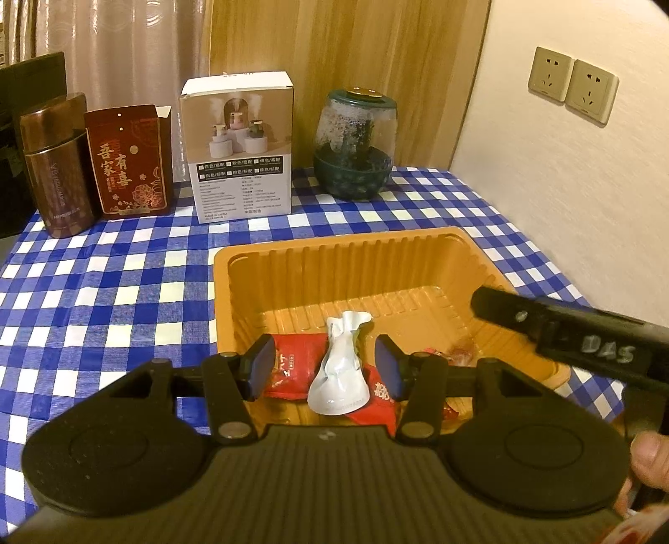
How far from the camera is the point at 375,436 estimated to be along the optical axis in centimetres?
5.8

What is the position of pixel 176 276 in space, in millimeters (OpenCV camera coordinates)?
(-171, 14, 327)

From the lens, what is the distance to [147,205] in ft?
1.277

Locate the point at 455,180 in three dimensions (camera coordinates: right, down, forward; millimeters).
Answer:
(276, -180, 613)

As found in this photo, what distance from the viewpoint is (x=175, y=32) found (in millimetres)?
866

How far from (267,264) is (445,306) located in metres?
0.202

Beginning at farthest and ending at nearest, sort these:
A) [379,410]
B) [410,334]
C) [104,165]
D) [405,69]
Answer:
[405,69]
[104,165]
[410,334]
[379,410]

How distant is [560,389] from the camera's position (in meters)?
0.251

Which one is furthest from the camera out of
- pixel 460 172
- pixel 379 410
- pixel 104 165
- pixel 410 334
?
pixel 460 172

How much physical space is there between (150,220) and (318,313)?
28.3cm

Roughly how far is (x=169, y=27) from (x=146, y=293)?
1.175 metres

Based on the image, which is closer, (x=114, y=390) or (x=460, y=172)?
(x=114, y=390)

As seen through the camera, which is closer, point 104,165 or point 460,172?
point 104,165

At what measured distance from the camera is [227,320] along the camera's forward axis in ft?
0.705

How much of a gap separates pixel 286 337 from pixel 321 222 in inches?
8.44

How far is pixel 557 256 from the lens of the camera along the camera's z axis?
422 millimetres

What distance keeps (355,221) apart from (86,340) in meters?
0.376

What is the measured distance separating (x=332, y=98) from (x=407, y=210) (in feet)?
0.694

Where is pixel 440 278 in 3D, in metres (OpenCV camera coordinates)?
(0.134, 0.017, 0.351)

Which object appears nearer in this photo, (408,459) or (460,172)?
(408,459)

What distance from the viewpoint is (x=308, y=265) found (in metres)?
0.298

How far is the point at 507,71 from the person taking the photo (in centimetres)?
43.1

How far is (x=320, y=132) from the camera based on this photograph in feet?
1.432
